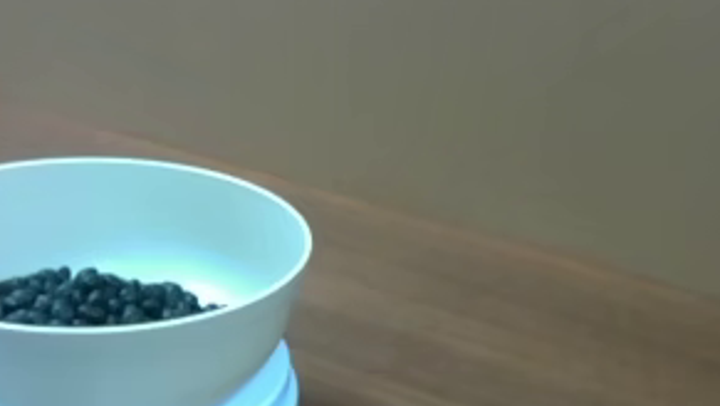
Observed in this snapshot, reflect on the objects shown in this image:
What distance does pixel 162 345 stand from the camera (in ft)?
0.977

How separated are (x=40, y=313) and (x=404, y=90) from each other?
0.356 m

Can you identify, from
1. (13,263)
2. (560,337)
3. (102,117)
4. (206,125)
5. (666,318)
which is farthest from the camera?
(102,117)

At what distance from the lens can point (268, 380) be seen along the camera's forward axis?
1.245 feet

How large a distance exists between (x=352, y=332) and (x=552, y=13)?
273mm

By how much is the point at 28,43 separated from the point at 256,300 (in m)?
0.578

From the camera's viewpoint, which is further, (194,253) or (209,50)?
(209,50)

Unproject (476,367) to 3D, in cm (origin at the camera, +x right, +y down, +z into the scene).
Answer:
(7.0, 9.8, 47.2)

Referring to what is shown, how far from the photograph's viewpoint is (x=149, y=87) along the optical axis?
76.0 centimetres

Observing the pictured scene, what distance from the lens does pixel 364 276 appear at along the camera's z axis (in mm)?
566

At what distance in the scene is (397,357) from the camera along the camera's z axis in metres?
0.475

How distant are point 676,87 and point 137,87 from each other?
0.468 meters

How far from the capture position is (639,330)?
1.720 ft

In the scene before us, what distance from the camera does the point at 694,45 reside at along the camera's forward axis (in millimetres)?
538

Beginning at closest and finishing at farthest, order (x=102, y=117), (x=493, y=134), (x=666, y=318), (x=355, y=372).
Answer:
(x=355, y=372) → (x=666, y=318) → (x=493, y=134) → (x=102, y=117)

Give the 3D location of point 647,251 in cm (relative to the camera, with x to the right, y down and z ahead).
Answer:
(22.4, 3.7, 60.0)

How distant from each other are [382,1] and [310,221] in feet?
0.584

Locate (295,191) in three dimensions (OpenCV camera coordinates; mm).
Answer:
(-50, -8, 701)

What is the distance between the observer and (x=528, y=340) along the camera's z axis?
1.651 feet

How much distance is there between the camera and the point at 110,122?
0.792 meters

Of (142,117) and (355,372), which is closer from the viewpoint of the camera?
(355,372)

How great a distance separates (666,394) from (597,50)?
0.255 m

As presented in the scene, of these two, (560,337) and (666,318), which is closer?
(560,337)
